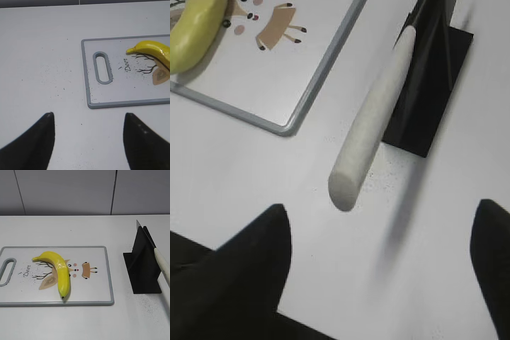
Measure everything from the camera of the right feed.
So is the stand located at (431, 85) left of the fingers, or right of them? right
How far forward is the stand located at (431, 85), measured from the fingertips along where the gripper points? 254 mm
